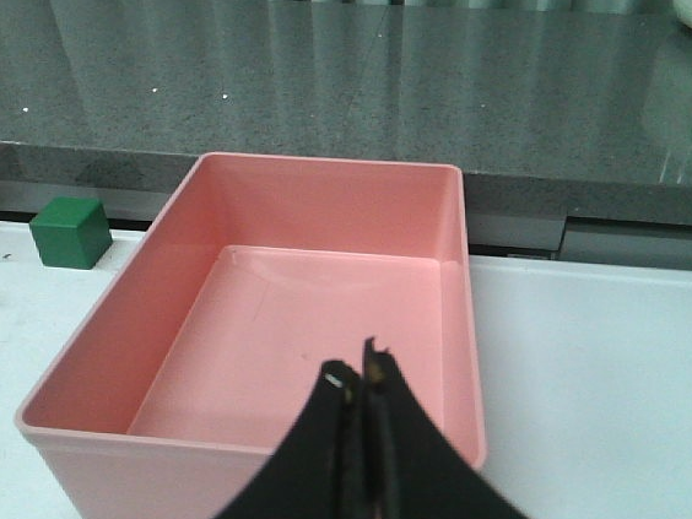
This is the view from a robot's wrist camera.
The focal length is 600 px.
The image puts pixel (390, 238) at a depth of 58.2 cm.
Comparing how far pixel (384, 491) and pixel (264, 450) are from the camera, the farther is pixel (264, 450).
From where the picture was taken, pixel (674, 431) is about 43.7 cm away.
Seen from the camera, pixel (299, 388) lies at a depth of 46.2 cm.
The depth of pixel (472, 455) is 30.9 cm.
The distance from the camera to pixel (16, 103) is 66.1 cm.
